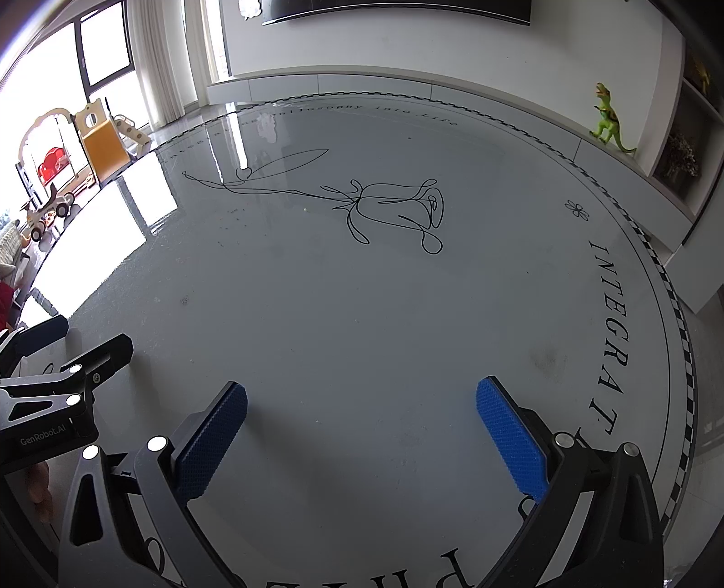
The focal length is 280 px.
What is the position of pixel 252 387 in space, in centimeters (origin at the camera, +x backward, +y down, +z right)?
(-11.0, 4.0, -4.8)

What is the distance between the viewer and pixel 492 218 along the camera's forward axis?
183 millimetres

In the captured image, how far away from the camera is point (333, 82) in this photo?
3.690 feet

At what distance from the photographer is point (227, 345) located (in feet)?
0.402

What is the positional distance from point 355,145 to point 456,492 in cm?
29.3

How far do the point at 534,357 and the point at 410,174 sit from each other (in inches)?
6.78

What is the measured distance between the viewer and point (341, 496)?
0.083 m

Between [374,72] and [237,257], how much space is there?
133.6 cm

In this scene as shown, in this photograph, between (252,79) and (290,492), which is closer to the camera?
(290,492)

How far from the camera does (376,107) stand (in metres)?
0.367

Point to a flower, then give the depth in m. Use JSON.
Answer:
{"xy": [393, 208], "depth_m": 0.186}

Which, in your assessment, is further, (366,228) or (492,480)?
(366,228)

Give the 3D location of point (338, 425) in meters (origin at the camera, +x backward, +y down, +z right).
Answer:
(-0.101, 0.051, -0.009)

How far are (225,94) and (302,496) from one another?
245.9cm

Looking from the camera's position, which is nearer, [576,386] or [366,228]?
[576,386]

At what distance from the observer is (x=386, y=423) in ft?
0.332

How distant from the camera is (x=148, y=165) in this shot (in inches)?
11.72

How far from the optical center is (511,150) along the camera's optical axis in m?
0.279
